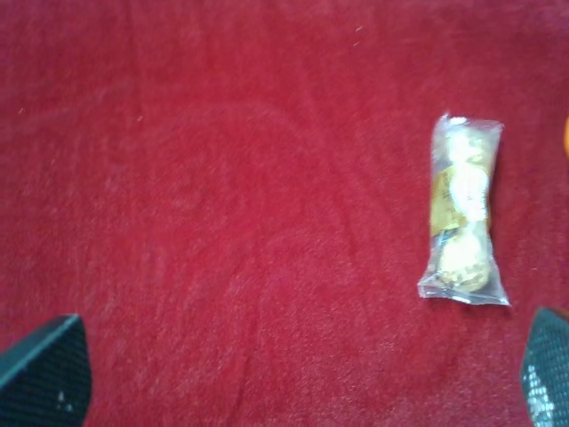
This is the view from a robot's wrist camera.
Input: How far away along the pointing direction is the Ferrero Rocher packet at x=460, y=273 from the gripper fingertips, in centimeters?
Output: 19.0 cm forward.
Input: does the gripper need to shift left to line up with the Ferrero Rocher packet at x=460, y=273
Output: nope
